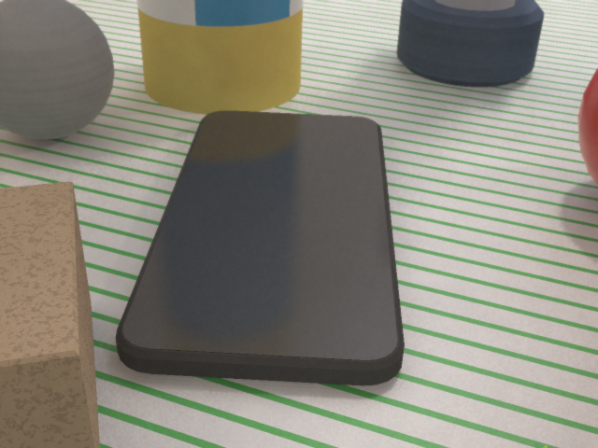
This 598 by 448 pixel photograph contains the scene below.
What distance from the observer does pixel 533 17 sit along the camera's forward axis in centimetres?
36.2

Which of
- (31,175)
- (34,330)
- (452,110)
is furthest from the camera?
(452,110)

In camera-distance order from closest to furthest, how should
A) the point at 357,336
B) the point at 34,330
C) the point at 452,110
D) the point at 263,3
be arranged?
1. the point at 34,330
2. the point at 357,336
3. the point at 263,3
4. the point at 452,110

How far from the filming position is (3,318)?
14.5 cm

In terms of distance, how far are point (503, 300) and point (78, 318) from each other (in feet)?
0.42

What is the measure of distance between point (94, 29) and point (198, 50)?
47 millimetres

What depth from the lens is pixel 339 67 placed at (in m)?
0.39

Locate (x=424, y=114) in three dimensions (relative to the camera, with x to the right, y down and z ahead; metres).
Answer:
(0.057, -0.050, 0.341)

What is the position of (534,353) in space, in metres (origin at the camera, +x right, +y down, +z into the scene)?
(0.064, 0.035, 0.203)

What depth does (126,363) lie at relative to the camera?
191 mm

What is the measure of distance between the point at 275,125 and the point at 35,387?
18.5cm

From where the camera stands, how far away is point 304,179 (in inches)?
10.49

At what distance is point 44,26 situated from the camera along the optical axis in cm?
27.3

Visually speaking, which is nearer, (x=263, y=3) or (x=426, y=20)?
(x=263, y=3)

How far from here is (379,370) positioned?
0.610 feet

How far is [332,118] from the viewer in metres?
0.31

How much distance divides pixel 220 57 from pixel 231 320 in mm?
157

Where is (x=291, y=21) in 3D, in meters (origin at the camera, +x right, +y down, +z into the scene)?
(-0.004, -0.090, 0.330)

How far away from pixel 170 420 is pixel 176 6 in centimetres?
19.3

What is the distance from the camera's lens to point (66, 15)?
28.1 centimetres

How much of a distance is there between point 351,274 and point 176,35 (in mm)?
155

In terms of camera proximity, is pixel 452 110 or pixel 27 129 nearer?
pixel 27 129
